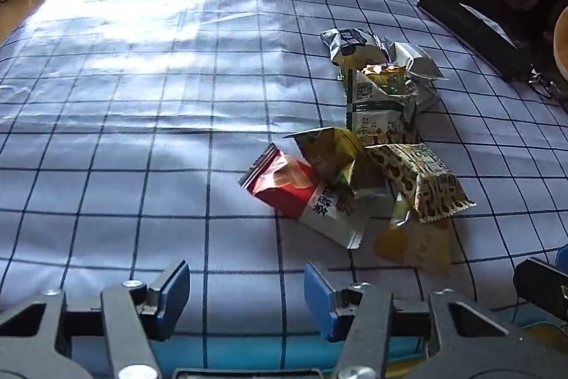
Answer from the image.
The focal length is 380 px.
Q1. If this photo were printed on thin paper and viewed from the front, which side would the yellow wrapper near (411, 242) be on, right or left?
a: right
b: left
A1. a

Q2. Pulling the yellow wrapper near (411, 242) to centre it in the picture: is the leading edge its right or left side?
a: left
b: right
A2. a

